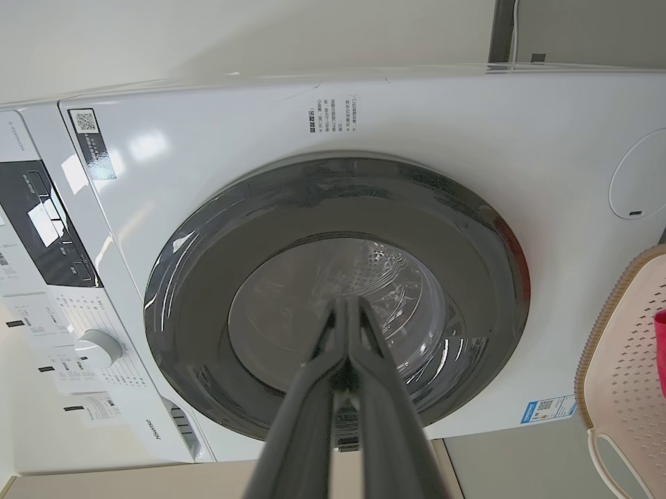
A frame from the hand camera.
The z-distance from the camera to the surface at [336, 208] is 37.9 cm.
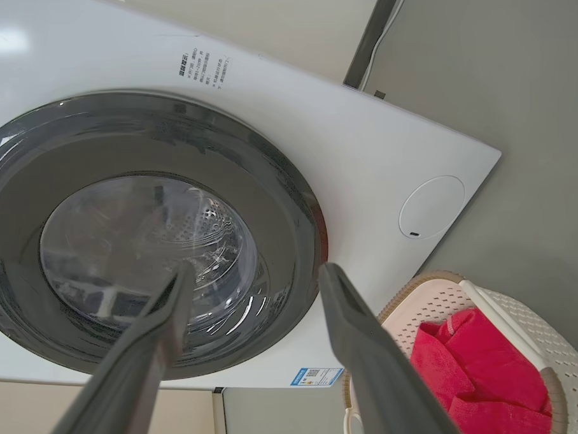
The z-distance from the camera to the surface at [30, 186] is 33.0 cm.
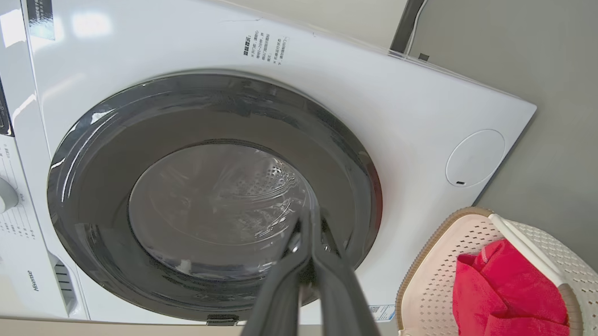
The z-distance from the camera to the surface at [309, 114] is 38.3 cm.
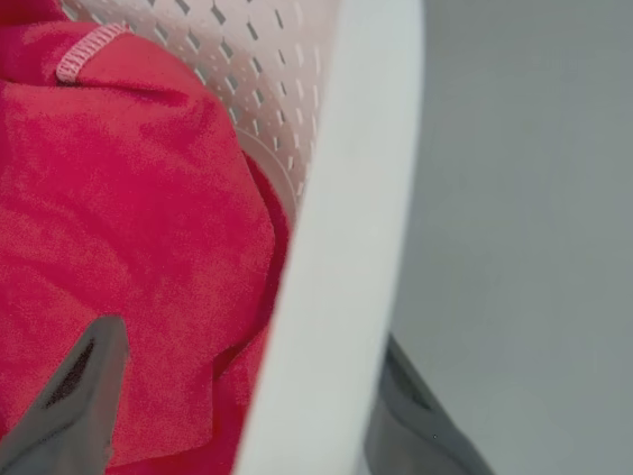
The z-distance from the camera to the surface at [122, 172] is 14.6 cm.
